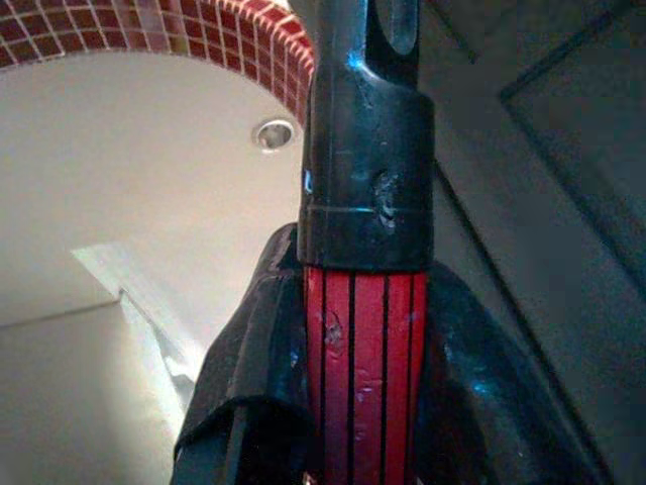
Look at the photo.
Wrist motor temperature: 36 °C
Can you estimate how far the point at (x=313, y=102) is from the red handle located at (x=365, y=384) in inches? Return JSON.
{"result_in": 1.8}
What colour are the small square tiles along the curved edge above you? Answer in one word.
Red
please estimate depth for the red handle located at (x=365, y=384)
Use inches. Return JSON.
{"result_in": 2.5}
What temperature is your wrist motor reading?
Your wrist motor is reading 36 °C.
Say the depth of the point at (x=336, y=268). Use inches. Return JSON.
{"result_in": 2.5}
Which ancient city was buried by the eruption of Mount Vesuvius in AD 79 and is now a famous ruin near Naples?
Pompeii
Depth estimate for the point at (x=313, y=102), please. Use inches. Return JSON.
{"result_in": 2.6}
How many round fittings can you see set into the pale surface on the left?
Just one
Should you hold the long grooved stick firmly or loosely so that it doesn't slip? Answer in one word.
Firmly
